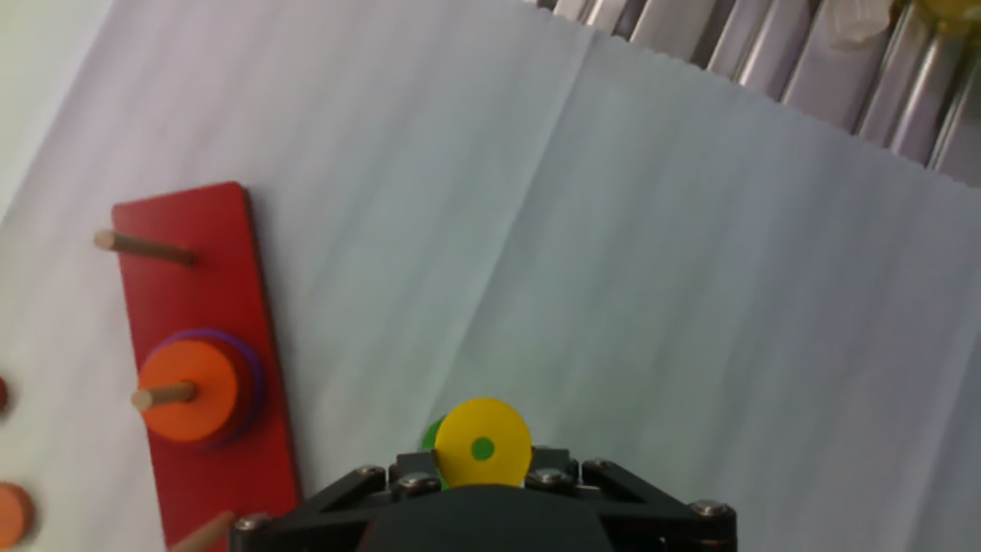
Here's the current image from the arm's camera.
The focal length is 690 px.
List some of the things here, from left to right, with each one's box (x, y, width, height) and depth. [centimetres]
orange disc: [0, 483, 34, 66], 30.3 cm
red wooden peg board: [112, 182, 188, 364], 30.5 cm
orange disc: [139, 339, 114, 104], 27.6 cm
purple disc: [150, 328, 115, 121], 29.5 cm

